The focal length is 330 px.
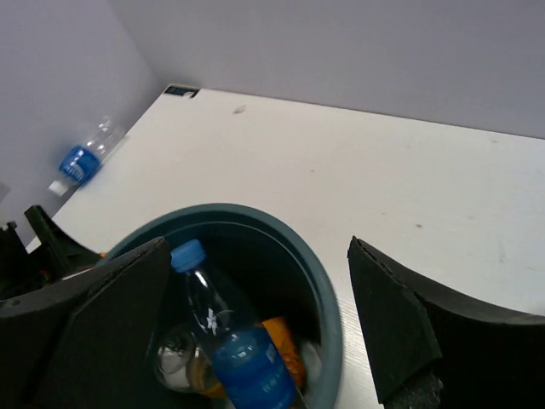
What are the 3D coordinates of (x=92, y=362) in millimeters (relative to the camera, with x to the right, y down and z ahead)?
(-47, 40, 86)

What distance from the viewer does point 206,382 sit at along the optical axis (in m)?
0.349

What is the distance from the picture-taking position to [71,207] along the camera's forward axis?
28.83 inches

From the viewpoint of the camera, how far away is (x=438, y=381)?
0.071 meters

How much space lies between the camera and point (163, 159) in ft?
2.419

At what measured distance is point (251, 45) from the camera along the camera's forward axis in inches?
26.16

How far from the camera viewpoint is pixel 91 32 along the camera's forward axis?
736 millimetres

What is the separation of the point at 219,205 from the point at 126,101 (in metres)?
0.700

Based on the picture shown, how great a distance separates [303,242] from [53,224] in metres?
0.359

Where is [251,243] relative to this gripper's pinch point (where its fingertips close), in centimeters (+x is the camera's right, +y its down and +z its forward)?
(-1.4, 1.5, 16.5)

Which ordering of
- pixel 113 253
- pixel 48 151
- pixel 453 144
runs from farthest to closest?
pixel 48 151 → pixel 453 144 → pixel 113 253

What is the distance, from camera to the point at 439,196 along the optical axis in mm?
520

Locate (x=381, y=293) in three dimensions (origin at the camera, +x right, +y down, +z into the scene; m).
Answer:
(0.034, 0.027, 0.106)

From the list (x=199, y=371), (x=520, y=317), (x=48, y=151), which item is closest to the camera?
(x=520, y=317)

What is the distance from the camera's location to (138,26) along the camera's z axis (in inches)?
30.73

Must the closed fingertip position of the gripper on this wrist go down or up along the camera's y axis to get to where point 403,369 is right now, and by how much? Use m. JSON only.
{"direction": "down", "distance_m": 0.026}

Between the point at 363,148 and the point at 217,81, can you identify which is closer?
the point at 363,148

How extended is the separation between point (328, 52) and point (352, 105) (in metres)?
0.117

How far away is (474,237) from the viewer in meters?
0.472

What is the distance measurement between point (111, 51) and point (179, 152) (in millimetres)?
308

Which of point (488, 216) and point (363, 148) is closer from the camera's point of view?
point (488, 216)

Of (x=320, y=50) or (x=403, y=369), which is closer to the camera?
(x=403, y=369)

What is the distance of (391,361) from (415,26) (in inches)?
20.89

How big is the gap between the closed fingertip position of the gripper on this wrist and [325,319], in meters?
0.101

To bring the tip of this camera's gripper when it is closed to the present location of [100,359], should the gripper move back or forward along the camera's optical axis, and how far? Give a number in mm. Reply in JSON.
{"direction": "back", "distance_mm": 59}

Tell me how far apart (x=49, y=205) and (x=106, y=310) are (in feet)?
2.671

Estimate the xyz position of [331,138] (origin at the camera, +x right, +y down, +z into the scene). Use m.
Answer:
(0.114, -0.137, 0.645)
